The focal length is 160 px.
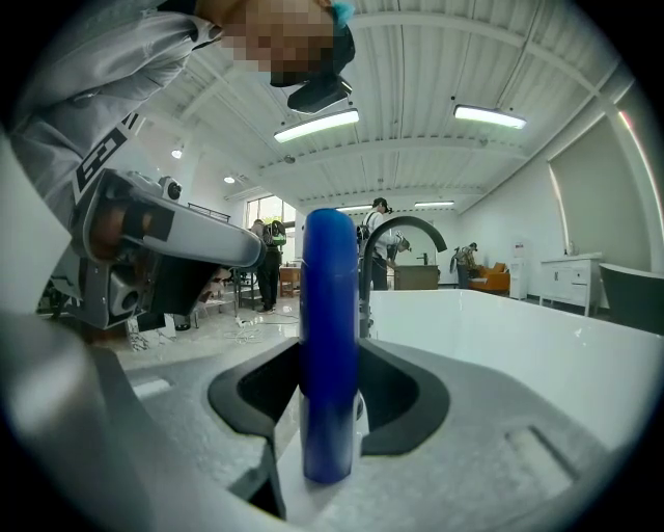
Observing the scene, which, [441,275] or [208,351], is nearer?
[208,351]

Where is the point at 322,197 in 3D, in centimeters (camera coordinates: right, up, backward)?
(-18.4, 196.2, -455.6)

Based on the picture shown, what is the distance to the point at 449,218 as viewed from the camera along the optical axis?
4428mm

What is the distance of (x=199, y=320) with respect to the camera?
1730 millimetres

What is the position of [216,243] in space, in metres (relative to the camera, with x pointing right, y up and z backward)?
(-0.073, 0.012, -0.089)

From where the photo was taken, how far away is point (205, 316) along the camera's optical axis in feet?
6.34

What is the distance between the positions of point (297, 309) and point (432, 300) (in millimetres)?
2309

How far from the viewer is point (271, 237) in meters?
2.40

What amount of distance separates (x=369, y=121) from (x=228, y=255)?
282.1 cm

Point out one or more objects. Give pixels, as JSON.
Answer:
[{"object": "upright blue plastic bottle", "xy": [329, 343]}]

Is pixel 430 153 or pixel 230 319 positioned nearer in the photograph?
pixel 230 319

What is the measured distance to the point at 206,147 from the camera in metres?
1.76

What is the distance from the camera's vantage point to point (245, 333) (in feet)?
5.14

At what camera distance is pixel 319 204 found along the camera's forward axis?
4.64m

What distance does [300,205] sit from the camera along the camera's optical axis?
4.74 meters

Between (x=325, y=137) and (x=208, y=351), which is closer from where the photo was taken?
(x=208, y=351)

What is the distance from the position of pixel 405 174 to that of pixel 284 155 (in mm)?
2690

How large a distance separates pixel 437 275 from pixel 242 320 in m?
2.56
